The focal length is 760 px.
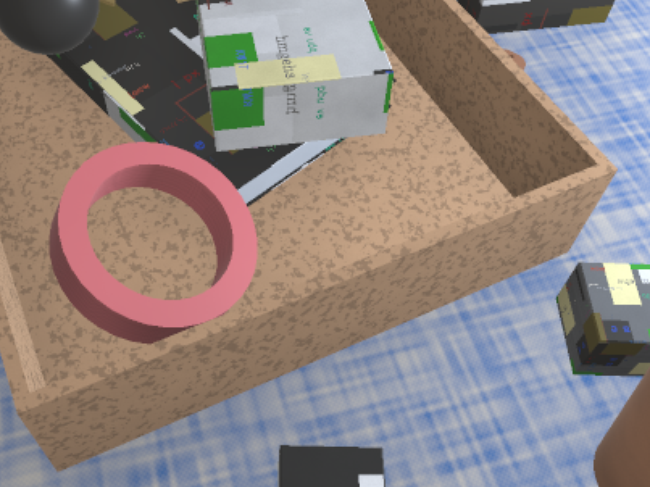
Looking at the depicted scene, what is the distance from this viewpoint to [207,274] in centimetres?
42.0

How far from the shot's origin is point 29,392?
300 mm

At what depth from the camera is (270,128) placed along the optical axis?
0.416m

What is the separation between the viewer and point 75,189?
14.08 inches

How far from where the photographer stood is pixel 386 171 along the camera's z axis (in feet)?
1.541

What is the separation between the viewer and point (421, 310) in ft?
1.357

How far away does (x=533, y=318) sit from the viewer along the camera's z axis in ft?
1.390

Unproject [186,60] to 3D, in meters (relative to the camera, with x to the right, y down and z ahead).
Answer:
(-0.090, -0.119, 0.479)

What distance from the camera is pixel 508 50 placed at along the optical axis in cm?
53.8

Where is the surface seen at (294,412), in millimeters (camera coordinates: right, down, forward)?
(-16, 84, 383)

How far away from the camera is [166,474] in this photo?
36.1 centimetres

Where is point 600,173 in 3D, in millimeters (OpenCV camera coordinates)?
(134, -35, 385)
